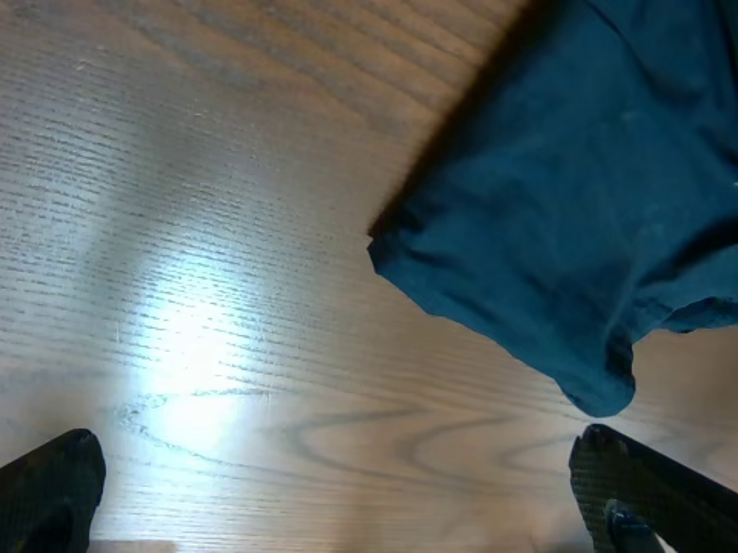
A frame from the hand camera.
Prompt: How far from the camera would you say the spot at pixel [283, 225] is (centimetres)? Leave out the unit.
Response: 27.2

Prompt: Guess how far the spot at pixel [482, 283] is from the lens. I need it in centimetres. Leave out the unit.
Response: 29.5

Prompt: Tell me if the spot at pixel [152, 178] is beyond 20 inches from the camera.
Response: no

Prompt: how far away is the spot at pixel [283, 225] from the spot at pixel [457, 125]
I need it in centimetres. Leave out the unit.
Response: 10.8

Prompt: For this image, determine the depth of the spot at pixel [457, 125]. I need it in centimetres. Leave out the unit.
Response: 27.0

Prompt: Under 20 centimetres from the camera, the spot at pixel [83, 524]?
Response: yes

